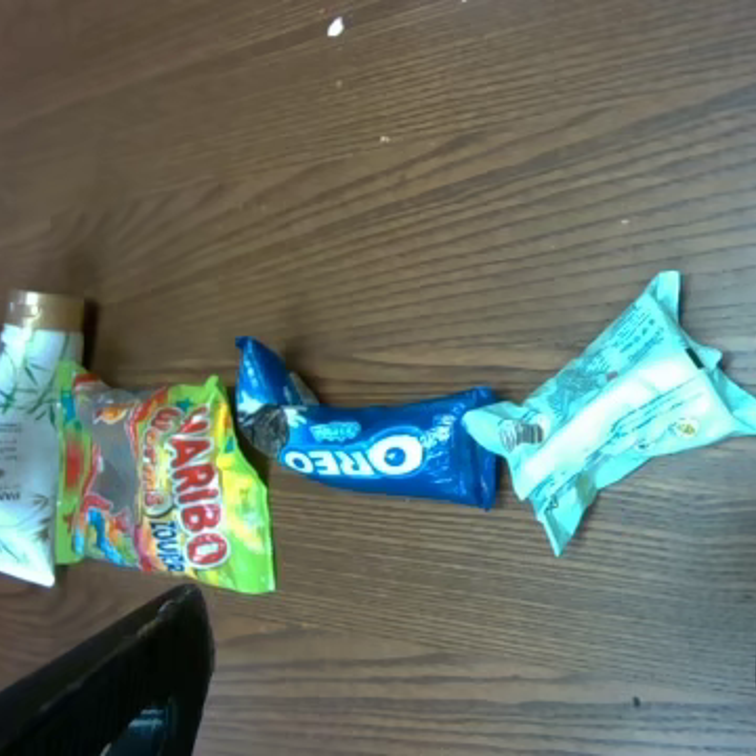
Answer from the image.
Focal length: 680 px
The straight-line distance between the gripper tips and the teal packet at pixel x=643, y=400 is 20.3 centimetres.
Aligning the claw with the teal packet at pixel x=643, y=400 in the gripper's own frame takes 6.7 centimetres to the right and 5.7 centimetres down.
